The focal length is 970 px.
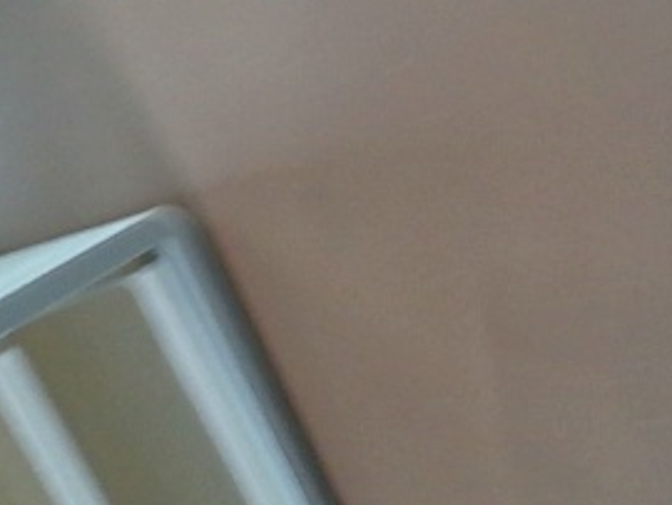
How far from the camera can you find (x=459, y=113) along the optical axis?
258 millimetres

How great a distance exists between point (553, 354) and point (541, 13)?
0.10 m

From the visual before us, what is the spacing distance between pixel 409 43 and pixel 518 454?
0.14m

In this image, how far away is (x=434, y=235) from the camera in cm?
28.8

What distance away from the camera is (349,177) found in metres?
0.30

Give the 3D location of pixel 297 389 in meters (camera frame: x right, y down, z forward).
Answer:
(-0.015, 0.054, 0.387)

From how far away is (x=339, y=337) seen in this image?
348 mm

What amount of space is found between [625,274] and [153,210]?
20.0 cm

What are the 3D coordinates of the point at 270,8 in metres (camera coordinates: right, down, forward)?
(-0.020, -0.074, 0.291)

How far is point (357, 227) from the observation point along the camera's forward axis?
0.31 meters

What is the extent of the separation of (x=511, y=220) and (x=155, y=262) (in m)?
0.17

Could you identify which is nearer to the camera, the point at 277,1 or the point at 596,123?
the point at 596,123

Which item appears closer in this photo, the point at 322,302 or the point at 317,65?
the point at 317,65

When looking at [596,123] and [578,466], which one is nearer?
[596,123]

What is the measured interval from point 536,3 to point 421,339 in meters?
0.13

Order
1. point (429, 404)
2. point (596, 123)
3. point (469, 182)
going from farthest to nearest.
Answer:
point (429, 404) → point (469, 182) → point (596, 123)

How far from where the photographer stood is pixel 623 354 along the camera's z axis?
257 millimetres

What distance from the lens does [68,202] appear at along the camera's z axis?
0.45 metres

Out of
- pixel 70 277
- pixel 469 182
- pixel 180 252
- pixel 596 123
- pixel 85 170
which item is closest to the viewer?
pixel 596 123

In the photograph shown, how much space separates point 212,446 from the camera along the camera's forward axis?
1.345 feet

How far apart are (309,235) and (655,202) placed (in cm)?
13.5

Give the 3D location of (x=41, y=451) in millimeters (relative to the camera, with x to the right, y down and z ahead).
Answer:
(-103, 70, 345)

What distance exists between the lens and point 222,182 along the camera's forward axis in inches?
13.93
